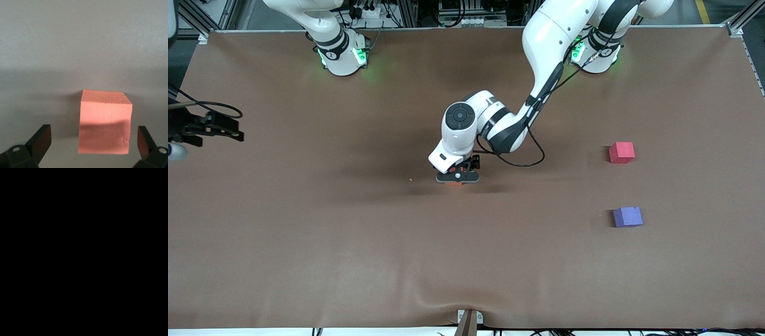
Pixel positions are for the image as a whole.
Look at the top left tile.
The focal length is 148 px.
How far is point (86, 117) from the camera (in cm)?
15.8
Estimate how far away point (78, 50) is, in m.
0.208
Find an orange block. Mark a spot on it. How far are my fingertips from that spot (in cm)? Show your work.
Where the fingertips would meet: pixel (94, 134), depth ≈ 16.4 cm
Orange block: pixel (104, 122), depth ≈ 16.0 cm
Ahead = object depth - fingertip depth = 16.0 - 16.4 = -0.4 cm
Right of the fingertips ≈ 1.1 cm
Down from the fingertips ≈ -1.5 cm
Total distance = √(ahead² + right² + down²) = √((-0.4)² + 1.1² + (-1.5)²) = 1.9 cm
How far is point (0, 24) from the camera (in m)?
0.197
